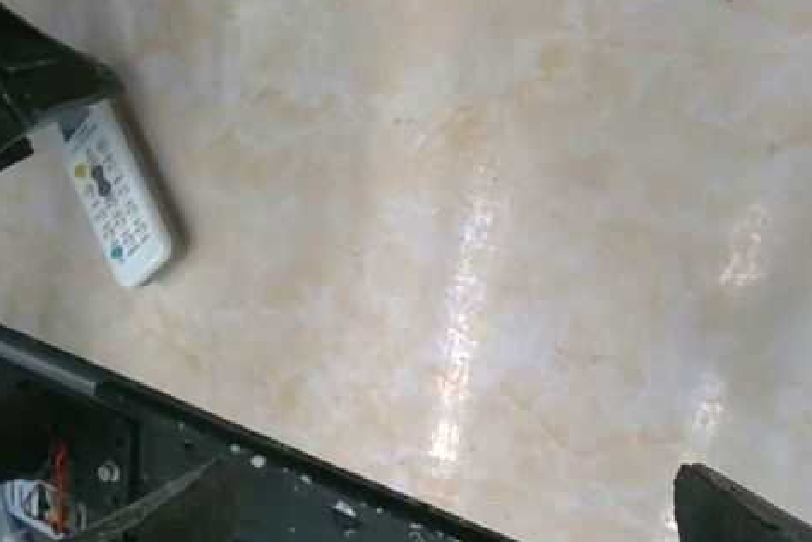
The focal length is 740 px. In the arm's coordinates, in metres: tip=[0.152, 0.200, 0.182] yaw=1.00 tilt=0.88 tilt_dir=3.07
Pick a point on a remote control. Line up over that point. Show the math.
Remote control: at (101, 163)
Where the gripper would land: (671, 379)
Error right in the picture ≈ -0.313 m
Error up in the picture ≈ 0.101 m
Picture right, in the arm's axes = (cos(yaw), sin(yaw)) = (cos(1.00), sin(1.00)) = (0.540, 0.841)
Picture up, in the arm's axes = (-sin(yaw), cos(yaw)) = (-0.841, 0.540)
Move = error right × picture right + error up × picture up = -0.313 × (0.540, 0.841) + 0.101 × (-0.841, 0.540) = (-0.254, -0.209) m
Goal = tip + move = (0.152, 0.200) + (-0.254, -0.209) = (-0.102, -0.009) m
Distance to move = √((-0.254)² + (-0.209)²) = 0.329 m
Lined up before the move (within 0.02 m)? 0.329 ≥ 0.02, so no
